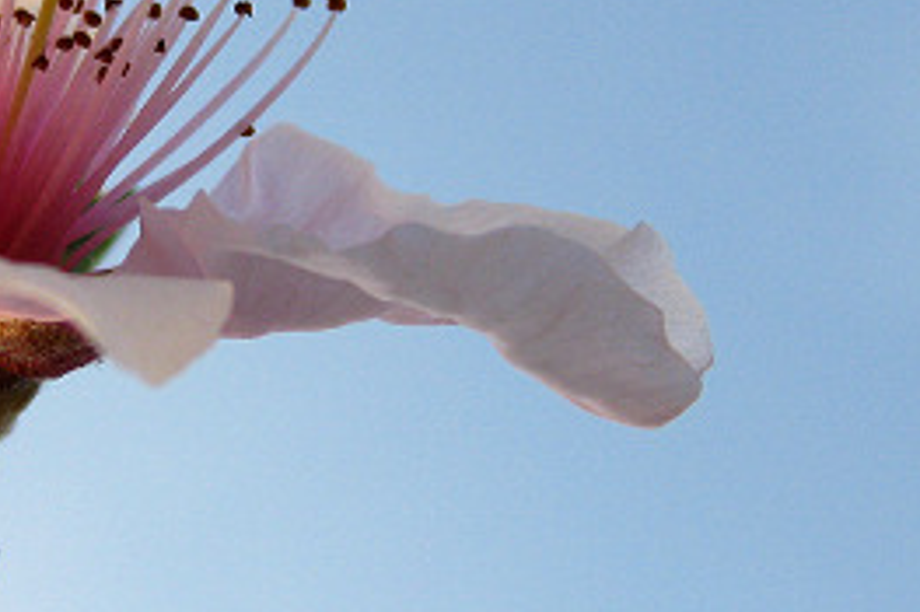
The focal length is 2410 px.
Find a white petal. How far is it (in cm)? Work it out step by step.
Location: (442, 274)
Opposite edges: (148, 211), (708, 344)
Size in the image = √((708 − 148)² + (344 − 211)²) = 576 px
True size ≈ 1.7 cm
Distance = focal length × true size / size in the image = 2410 × 1.7 / 576 = 7.1 cm
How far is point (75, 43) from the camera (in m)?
0.081
